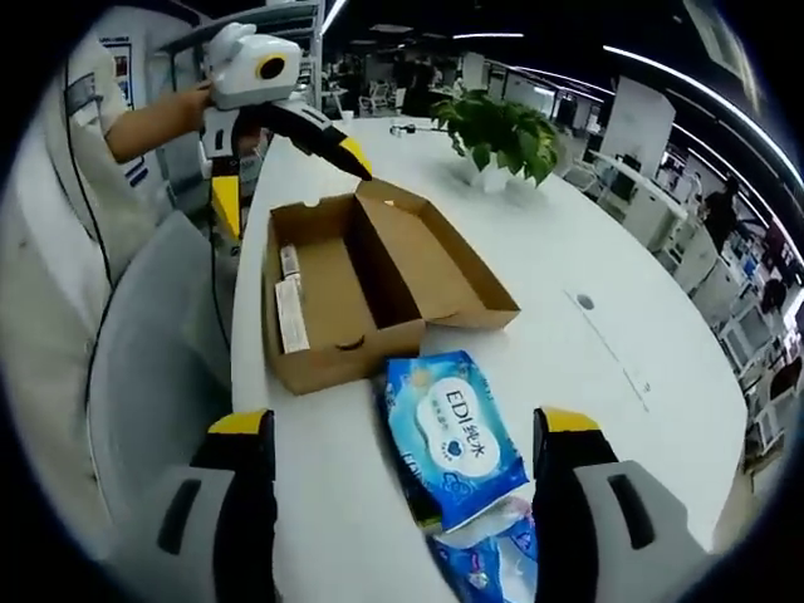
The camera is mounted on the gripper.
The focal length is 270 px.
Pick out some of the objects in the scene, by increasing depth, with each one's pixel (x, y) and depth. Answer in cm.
1. blue wet wipes pack: [445, 423], 23.2 cm
2. small white box: [292, 325], 27.1 cm
3. brown cardboard box: [380, 263], 35.7 cm
4. small white box: [289, 259], 39.1 cm
5. green potted plant: [496, 136], 53.8 cm

